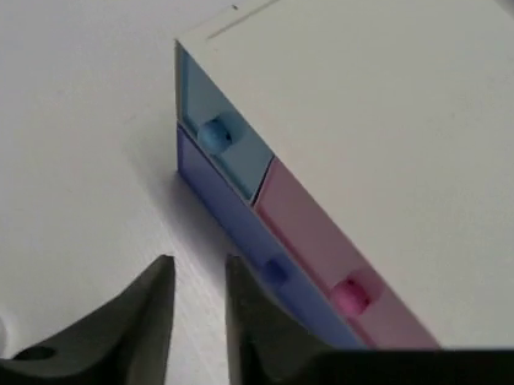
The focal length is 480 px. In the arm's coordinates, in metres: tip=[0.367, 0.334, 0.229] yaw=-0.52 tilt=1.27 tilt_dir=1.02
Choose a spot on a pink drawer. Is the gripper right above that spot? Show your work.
Pink drawer: pixel (291, 213)
Spot straight below the gripper: (179, 346)
Gap right in the picture ≈ 0.052 m
Gap up in the picture ≈ 0.054 m
Picture right, in the arm's axes = (cos(yaw), sin(yaw)) = (cos(-0.52), sin(-0.52)) = (0.868, -0.497)
Picture up, in the arm's axes = (-sin(yaw), cos(yaw)) = (0.497, 0.868)
Move = gap right × picture right + gap up × picture up = 0.052 × (0.868, -0.497) + 0.054 × (0.497, 0.868) = (0.072, 0.021) m
Target = tip + move = (0.367, 0.334) + (0.072, 0.021) = (0.439, 0.355) m
Length of the move = √(0.072² + 0.021²) = 0.075 m
Lined up (within 0.02 m)? 0.075 ≥ 0.02, so no
